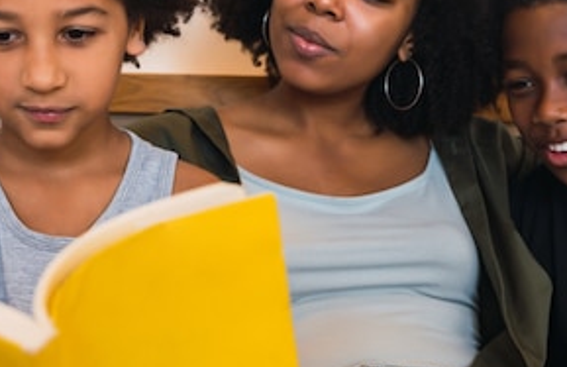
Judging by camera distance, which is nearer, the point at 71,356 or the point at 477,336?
the point at 71,356

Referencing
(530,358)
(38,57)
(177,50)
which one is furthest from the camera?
(177,50)

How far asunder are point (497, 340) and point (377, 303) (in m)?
0.14

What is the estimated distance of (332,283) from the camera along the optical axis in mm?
1274

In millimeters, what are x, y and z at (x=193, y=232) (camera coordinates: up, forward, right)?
(-31, 708, -57)

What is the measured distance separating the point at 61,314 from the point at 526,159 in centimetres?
96

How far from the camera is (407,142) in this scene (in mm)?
1470

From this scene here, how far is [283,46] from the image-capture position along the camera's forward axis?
132cm

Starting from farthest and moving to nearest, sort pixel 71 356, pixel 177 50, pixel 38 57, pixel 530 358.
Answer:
pixel 177 50, pixel 530 358, pixel 38 57, pixel 71 356

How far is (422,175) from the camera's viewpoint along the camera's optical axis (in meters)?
1.41

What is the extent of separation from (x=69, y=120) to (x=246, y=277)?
37cm

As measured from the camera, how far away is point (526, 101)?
4.54 feet

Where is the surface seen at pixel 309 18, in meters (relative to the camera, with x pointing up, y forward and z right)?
(0.19, 1.29, 0.03)

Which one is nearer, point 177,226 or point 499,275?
point 177,226

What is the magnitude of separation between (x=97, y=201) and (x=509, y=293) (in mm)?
499

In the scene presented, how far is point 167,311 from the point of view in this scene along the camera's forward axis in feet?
2.34

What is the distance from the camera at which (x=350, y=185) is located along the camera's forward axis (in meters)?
1.37

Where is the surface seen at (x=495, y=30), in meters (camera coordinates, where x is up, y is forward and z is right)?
(0.20, 1.46, 0.27)

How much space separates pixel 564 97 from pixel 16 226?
661 mm

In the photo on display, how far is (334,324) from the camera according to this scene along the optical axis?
1253mm

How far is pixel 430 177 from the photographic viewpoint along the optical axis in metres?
1.42

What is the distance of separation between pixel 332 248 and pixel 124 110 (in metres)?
0.50

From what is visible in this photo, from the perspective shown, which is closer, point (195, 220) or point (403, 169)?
point (195, 220)
